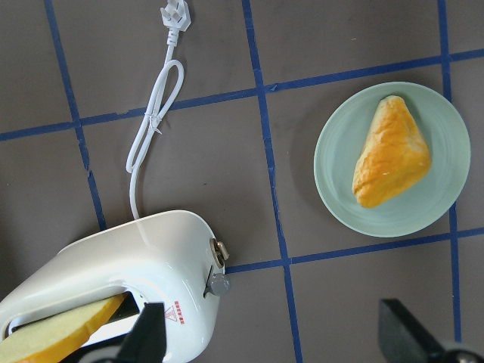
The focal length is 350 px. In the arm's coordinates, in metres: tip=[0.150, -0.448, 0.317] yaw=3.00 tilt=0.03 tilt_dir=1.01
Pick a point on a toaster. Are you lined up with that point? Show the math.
Toaster: pixel (114, 273)
Where the gripper would land: (255, 191)
Error right in the picture ≈ -0.138 m
Error up in the picture ≈ -0.050 m
Picture right, in the arm's axes = (cos(yaw), sin(yaw)) = (cos(3.00), sin(3.00)) = (-0.990, 0.141)
Picture up, in the arm's axes = (-sin(yaw), cos(yaw)) = (-0.141, -0.990)
Move = error right * picture right + error up * picture up = -0.138 * (-0.990, 0.141) + (-0.050) * (-0.141, -0.990) = (0.144, 0.030) m
New position = tip + move = (0.150, -0.448) + (0.144, 0.030) = (0.294, -0.418) m
Length of the move = sqrt(0.144^2 + 0.030^2) = 0.147 m
Lined up (within 0.02 m)? 0.147 >= 0.02, so no
